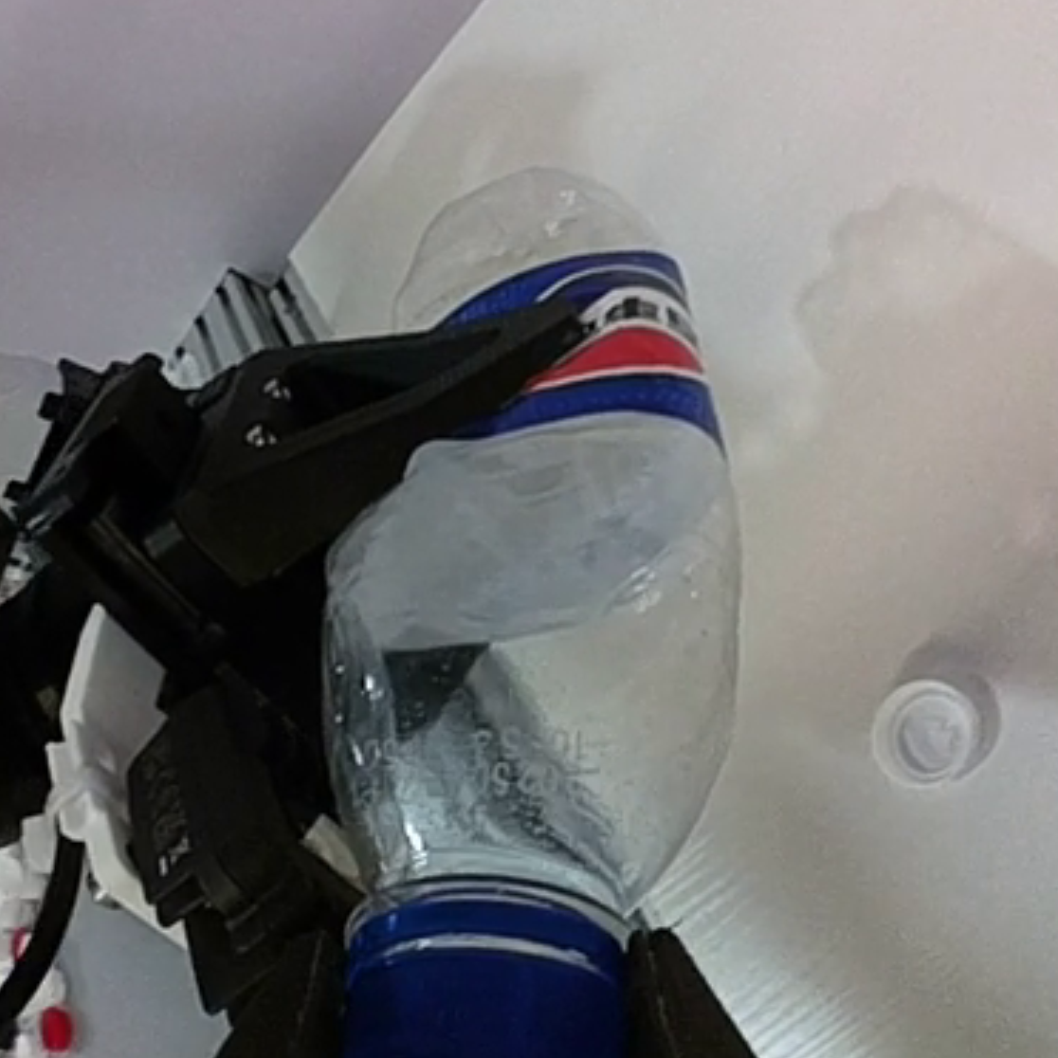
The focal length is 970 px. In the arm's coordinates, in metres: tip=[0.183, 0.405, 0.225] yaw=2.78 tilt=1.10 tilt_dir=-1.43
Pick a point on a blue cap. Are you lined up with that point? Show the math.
Blue cap: pixel (484, 1030)
Going straight down, the gripper lands at: (479, 980)
Offset right in the picture: about 0.010 m
Offset up in the picture: about -0.005 m
Picture right, in the arm's axes = (cos(yaw), sin(yaw)) = (cos(2.78), sin(2.78)) = (-0.935, 0.354)
Picture up, in the arm's axes = (-sin(yaw), cos(yaw)) = (-0.354, -0.935)
Move = offset right * picture right + offset up * picture up = 0.010 * (-0.935, 0.354) + (-0.005) * (-0.354, -0.935) = (-0.008, 0.008) m
Goal = tip + move = (0.183, 0.405) + (-0.008, 0.008) = (0.175, 0.413) m
Distance to move = sqrt((-0.008)^2 + 0.008^2) = 0.011 m
Lined up (within 0.02 m)? 0.011 < 0.02, so yes
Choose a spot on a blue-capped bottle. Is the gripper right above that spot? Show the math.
Blue-capped bottle: pixel (530, 641)
Going straight down, the gripper lands at: (479, 980)
Offset right in the picture: about -0.006 m, ignoring height (the point only appears right of the landing spot because of the viewpoint)
Offset up in the picture: about 0.043 m
Picture right, in the arm's axes = (cos(yaw), sin(yaw)) = (cos(2.78), sin(2.78)) = (-0.935, 0.354)
Picture up, in the arm's axes = (-sin(yaw), cos(yaw)) = (-0.354, -0.935)
Move = offset right * picture right + offset up * picture up = -0.006 * (-0.935, 0.354) + 0.043 * (-0.354, -0.935) = (-0.010, -0.042) m
Goal = tip + move = (0.183, 0.405) + (-0.010, -0.042) = (0.173, 0.363) m
Distance to move = sqrt((-0.010)^2 + (-0.042)^2) = 0.043 m
Lined up (within 0.02 m)? 0.043 >= 0.02, so no
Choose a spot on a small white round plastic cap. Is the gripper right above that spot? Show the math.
Small white round plastic cap: pixel (934, 732)
Going straight down, the gripper lands at: (479, 980)
Offset right in the picture: about -0.013 m, ignoring height (the point only appears right of the landing spot because of the viewpoint)
Offset up in the picture: about 0.053 m
Picture right, in the arm's axes = (cos(yaw), sin(yaw)) = (cos(2.78), sin(2.78)) = (-0.935, 0.354)
Picture up, in the arm's axes = (-sin(yaw), cos(yaw)) = (-0.354, -0.935)
Move = offset right * picture right + offset up * picture up = -0.013 * (-0.935, 0.354) + 0.053 * (-0.354, -0.935) = (-0.007, -0.054) m
Goal = tip + move = (0.183, 0.405) + (-0.007, -0.054) = (0.176, 0.351) m
Distance to move = sqrt((-0.007)^2 + (-0.054)^2) = 0.054 m
Lined up (within 0.02 m)? 0.054 >= 0.02, so no
